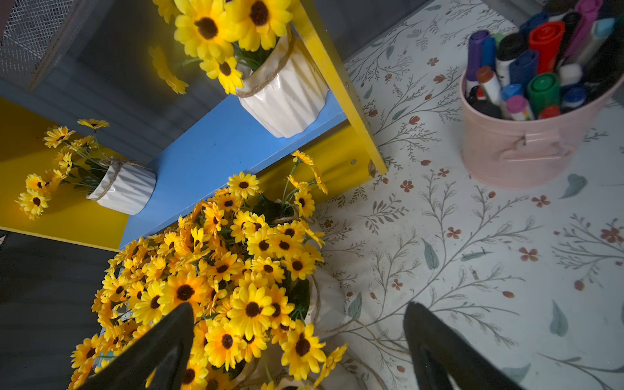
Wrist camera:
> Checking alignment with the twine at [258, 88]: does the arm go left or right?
left
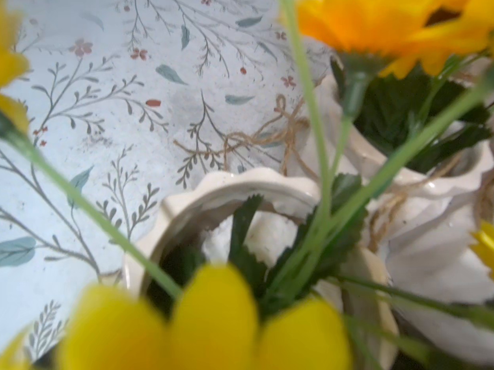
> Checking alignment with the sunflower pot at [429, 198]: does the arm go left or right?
right
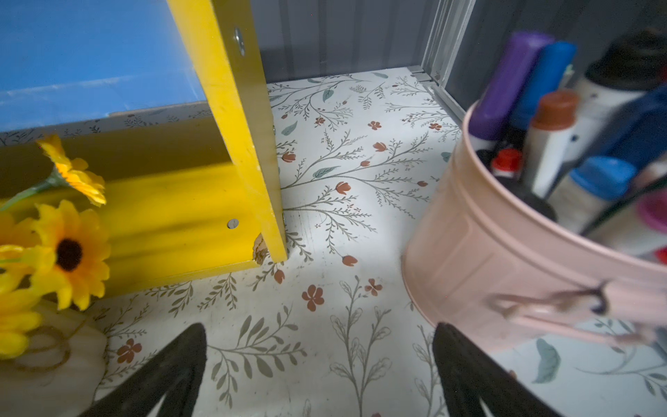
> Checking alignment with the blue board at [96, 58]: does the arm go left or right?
left
